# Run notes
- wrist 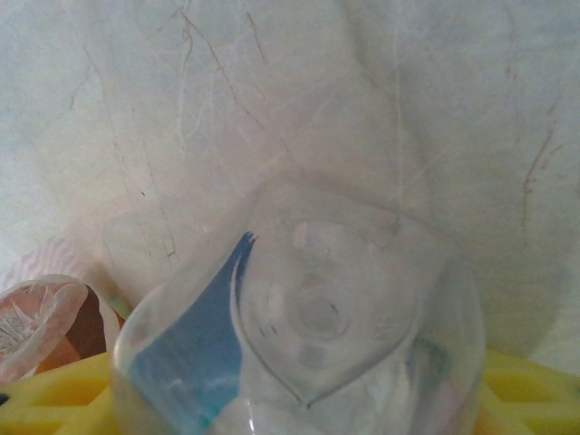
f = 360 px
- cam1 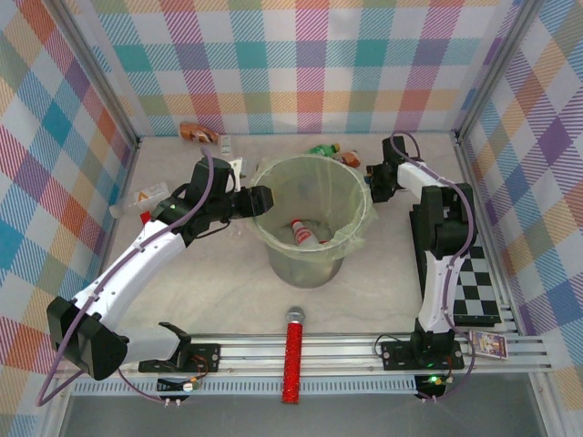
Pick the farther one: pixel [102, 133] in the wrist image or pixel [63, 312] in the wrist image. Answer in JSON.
{"value": "pixel [63, 312] in the wrist image"}

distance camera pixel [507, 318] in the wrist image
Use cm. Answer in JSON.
{"value_cm": 7.5}

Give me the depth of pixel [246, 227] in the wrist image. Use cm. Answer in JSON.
{"value_cm": 8.6}

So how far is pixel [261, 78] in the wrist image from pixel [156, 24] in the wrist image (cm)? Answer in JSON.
{"value_cm": 2.7}

